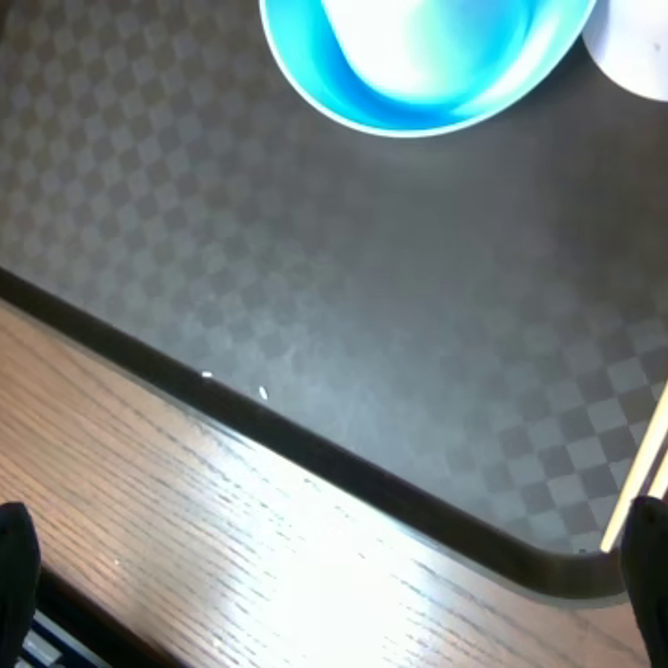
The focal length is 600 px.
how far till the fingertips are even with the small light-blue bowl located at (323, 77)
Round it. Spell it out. Eighteen centimetres
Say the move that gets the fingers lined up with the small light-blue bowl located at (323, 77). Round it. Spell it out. Right by zero centimetres and up by six centimetres
